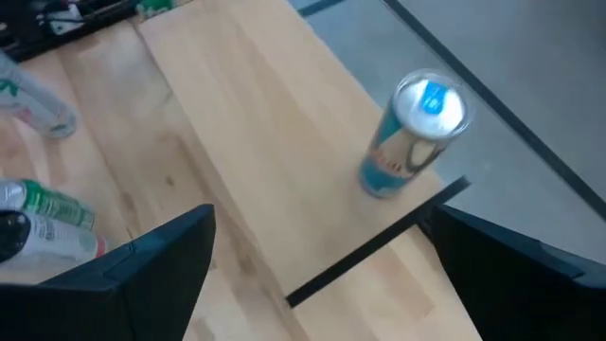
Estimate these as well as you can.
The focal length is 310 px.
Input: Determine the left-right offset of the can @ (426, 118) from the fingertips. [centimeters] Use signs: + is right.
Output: 6.9
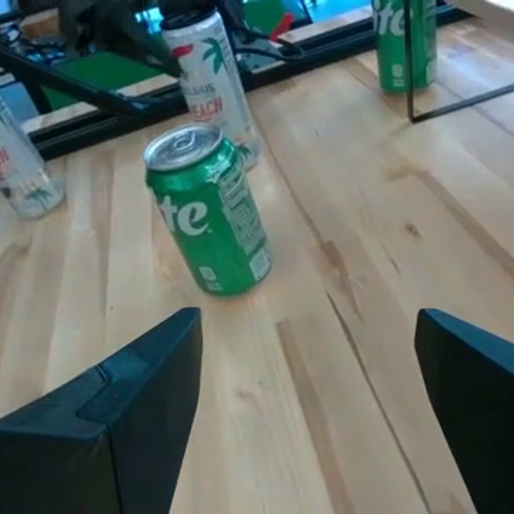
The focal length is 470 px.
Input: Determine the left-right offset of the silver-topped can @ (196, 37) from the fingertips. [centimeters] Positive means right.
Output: -8.2
